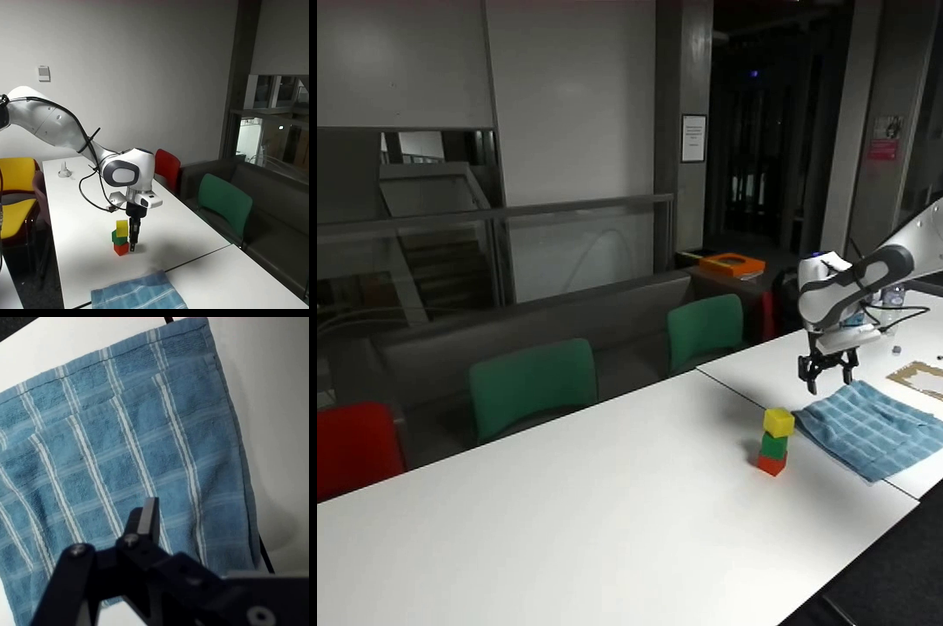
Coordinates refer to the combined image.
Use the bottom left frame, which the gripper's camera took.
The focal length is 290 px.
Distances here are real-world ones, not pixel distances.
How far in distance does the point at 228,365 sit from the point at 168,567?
259mm

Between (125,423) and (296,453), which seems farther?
(125,423)

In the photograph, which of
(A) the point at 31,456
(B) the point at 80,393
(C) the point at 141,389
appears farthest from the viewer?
(A) the point at 31,456

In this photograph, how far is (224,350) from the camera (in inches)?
11.63

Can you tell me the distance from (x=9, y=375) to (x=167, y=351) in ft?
0.656

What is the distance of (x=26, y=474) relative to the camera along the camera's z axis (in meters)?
0.392

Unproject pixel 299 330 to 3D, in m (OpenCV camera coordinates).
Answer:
(0.140, -0.136, 0.271)

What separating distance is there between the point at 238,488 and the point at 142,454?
0.114 metres

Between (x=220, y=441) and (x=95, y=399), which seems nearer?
(x=220, y=441)

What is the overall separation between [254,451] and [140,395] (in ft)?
0.456

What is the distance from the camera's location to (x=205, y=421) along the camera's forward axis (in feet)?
1.022

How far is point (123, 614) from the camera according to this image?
0.406 metres

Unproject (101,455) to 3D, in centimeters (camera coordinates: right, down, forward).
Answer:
(-6.2, -1.9, 35.6)

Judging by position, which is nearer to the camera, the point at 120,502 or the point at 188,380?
the point at 188,380

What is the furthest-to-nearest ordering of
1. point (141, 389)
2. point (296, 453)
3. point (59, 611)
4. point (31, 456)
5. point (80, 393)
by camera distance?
point (31, 456), point (80, 393), point (141, 389), point (296, 453), point (59, 611)

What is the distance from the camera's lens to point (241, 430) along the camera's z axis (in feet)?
1.012

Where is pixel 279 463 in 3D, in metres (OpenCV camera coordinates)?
(0.134, -0.009, 0.303)

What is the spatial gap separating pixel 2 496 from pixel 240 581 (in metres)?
0.400

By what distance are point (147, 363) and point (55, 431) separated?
0.138m

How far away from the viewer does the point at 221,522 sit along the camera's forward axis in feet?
1.067

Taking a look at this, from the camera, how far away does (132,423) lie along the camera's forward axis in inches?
13.26

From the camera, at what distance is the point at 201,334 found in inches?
11.62

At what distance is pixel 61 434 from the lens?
0.366 meters
